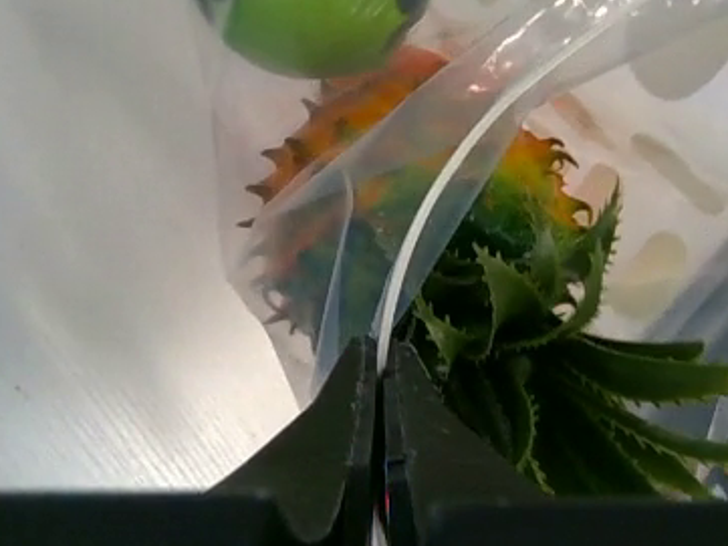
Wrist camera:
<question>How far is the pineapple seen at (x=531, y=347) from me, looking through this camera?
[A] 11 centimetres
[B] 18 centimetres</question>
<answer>[B] 18 centimetres</answer>
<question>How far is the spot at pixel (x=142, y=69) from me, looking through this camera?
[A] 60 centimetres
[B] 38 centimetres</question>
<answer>[B] 38 centimetres</answer>
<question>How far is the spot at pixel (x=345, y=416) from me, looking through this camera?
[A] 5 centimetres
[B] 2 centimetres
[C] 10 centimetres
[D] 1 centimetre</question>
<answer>[C] 10 centimetres</answer>
